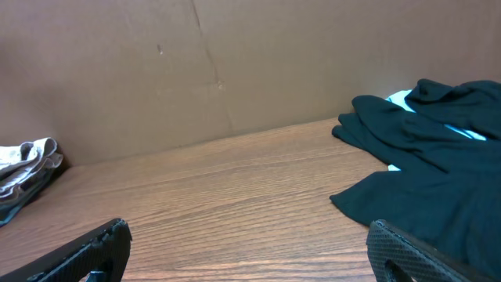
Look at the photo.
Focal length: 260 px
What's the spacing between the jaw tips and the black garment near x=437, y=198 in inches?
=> 12 inches
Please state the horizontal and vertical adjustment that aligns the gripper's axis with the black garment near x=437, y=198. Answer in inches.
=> right: 9 inches, down: 5 inches
